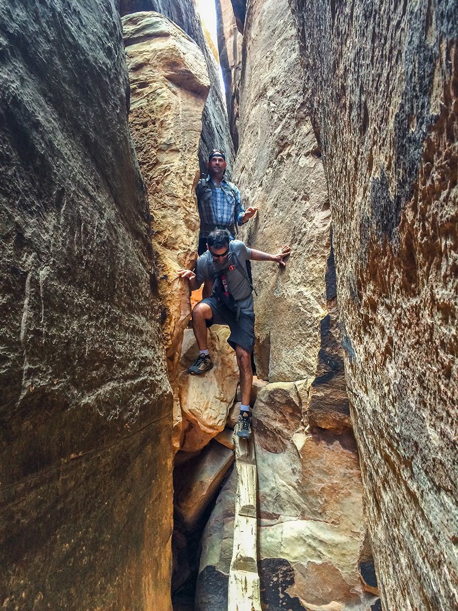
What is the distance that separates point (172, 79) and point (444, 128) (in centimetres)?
363

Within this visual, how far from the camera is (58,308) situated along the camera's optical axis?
1442mm

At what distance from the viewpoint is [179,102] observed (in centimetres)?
347

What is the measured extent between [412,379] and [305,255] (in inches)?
78.7

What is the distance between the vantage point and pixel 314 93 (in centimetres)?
244

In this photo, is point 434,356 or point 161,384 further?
point 161,384

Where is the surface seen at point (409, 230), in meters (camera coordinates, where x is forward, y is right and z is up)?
(0.93, 0.49, 0.20)

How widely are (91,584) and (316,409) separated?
169 cm

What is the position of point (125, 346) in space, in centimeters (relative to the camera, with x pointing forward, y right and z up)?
(193, -58, -23)

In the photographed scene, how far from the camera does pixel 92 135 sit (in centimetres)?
202

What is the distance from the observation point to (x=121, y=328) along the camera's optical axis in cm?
194

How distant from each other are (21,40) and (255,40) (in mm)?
4532

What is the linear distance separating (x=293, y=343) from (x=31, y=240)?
2.16 meters

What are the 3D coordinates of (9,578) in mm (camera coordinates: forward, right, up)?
(1136, -729, -905)

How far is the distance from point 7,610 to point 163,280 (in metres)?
2.11

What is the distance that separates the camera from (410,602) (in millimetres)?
1209

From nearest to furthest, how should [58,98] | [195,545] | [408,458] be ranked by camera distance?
1. [408,458]
2. [58,98]
3. [195,545]

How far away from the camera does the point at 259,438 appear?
10.5ft

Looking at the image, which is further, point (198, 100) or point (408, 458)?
point (198, 100)

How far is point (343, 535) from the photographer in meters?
2.44

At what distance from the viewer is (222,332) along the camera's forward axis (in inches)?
146

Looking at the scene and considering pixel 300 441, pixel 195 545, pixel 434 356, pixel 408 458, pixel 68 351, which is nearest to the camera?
pixel 434 356

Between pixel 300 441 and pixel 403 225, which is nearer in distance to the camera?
pixel 403 225
